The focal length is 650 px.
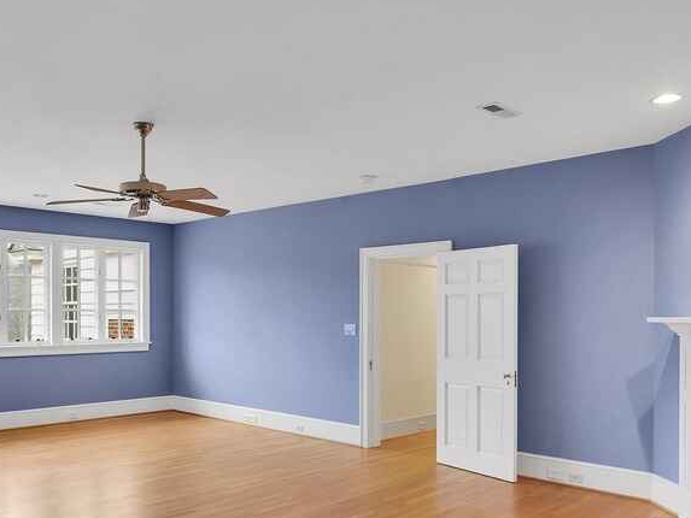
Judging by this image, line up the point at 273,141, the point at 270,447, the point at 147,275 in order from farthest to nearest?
the point at 147,275 > the point at 270,447 > the point at 273,141

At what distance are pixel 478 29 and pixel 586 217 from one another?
9.50ft

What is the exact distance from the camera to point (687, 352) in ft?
14.7

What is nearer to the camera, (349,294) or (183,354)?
(349,294)

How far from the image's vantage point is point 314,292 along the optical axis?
24.9 ft

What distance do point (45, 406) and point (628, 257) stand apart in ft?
22.4

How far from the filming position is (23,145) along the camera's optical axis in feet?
16.4

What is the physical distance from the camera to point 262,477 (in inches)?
218

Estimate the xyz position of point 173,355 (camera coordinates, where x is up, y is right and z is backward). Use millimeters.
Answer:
(-1438, -2545, -9310)

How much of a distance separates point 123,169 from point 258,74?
2708mm

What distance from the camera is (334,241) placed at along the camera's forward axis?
24.3ft

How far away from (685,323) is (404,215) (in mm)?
3086

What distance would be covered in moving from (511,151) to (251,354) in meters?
4.28

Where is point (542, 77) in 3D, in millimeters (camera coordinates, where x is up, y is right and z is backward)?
(985, 1069, -3797)

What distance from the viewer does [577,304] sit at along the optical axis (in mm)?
5584

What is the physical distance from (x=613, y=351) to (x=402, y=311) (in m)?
3.15

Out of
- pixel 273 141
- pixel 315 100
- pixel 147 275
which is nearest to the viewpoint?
pixel 315 100

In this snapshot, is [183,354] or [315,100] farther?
[183,354]

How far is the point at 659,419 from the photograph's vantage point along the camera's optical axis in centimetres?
501

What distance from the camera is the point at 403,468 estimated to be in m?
6.00

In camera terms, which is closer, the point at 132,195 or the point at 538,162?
the point at 132,195

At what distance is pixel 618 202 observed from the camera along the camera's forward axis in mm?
5440

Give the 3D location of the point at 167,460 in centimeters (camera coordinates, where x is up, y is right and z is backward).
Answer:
(-197, -175, -609)
